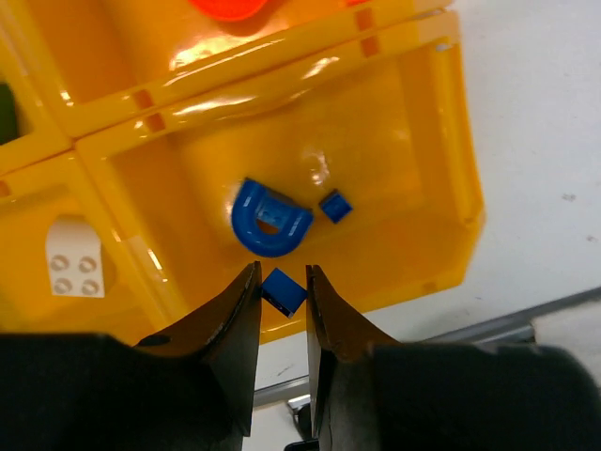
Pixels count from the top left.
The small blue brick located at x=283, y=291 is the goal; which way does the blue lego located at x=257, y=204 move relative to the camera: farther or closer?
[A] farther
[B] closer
B
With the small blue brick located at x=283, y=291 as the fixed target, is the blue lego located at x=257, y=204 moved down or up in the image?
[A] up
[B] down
B
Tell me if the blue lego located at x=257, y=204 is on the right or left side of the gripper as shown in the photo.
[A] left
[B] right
A
